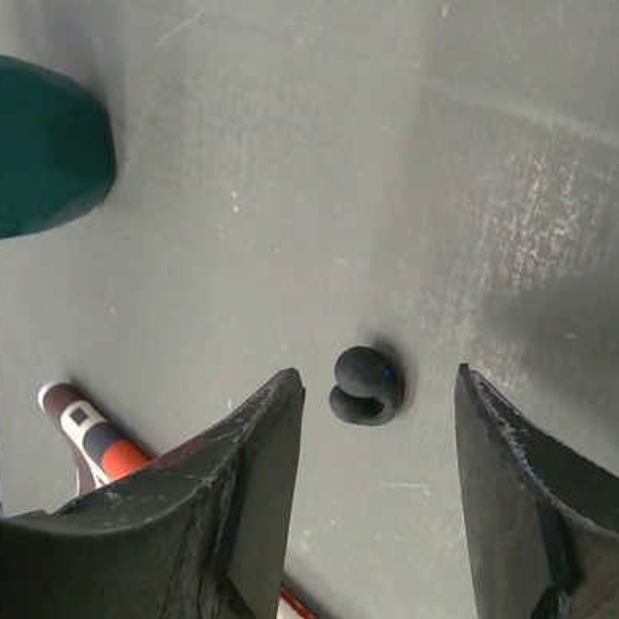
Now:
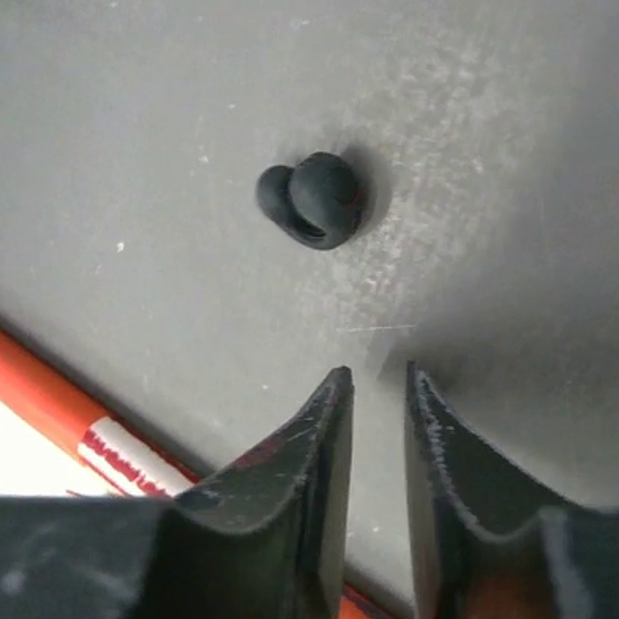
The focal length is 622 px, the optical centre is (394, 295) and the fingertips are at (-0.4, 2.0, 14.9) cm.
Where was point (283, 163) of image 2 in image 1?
[335, 355]
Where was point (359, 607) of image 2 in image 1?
out of view
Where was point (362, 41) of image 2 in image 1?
[381, 278]
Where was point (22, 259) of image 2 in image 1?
[164, 406]
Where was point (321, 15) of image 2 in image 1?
[354, 257]
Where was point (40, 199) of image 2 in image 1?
[175, 364]
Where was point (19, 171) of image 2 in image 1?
[162, 342]
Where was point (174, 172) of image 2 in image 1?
[263, 354]
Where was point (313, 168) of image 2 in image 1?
[352, 355]
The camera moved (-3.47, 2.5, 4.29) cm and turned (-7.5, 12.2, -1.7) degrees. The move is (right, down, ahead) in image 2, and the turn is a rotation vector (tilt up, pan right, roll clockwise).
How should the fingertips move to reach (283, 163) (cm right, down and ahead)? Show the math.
Same point in image 1: (335, 355)
Lens distortion: small
Corrected for the turn = (335, 355) rotated by (7.5, -12.2, 1.7) degrees = (196, 270)
Shift in y = 270 - 163 = 107 px
Pixels from centre = 270 - 295 = -25 px
Depth = (focal length × move down - pixels from centre × move ahead) / shift = (622 × 2.5 - (-25) × 4.29) / 107 = (1555 - (-107.25)) / 107 = 1662.25 / 107 = 15.5 cm
Right of the camera = (x - centre x) × depth / focal length = (283 - 394) × 15.5 / 622 = -2.8 cm
Down from the camera = (y - centre y) × depth / focal length = (163 - 295) × 15.5 / 622 = -3.3 cm
From the fingertips = (right, down, depth) - fingertips = (-2.8, -3.3, 15.5) - (-0.4, 2.0, 14.9) = (-2.4, -5.3, 0.6) cm
Between the fingers? no
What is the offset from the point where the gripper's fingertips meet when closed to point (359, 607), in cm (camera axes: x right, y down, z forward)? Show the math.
Same point in image 1: out of view, so can't triangulate
Depth ≈ 17.6 cm
Right of the camera = (x - centre x) × depth / focal length = (359 - 394) × 17.6 / 622 = -1.0 cm
Down from the camera = (y - centre y) × depth / focal length = (607 - 295) × 17.6 / 622 = 8.8 cm
From the fingertips = (right, down, depth) - fingertips = (-1.0, 8.8, 17.6) - (-0.4, 2.0, 14.9) = (-0.6, 6.8, 2.7) cm
Between the fingers? no
